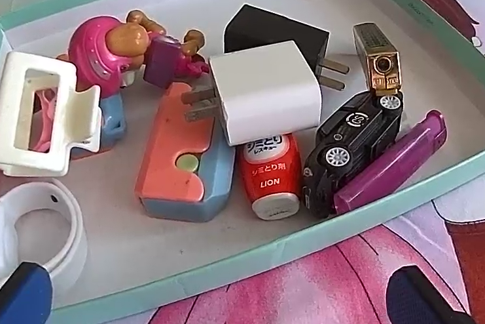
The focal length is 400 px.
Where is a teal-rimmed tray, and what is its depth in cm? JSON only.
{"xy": [181, 288], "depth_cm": 14.5}
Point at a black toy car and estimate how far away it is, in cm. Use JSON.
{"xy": [351, 137], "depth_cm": 16.5}
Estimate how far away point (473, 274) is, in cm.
14.9
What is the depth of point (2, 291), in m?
0.087
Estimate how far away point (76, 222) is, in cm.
16.4
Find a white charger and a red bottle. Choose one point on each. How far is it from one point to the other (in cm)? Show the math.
White charger: at (266, 92), depth ≈ 16.3 cm
Red bottle: at (269, 178), depth ≈ 16.9 cm
Difference in the image plane ≈ 3.5 cm
Depth difference = 16.9 - 16.3 = 0.6 cm
Distance = sqrt(difference in the image plane^2 + depth difference^2) = sqrt(3.5^2 + 0.6^2) = 3.6 cm
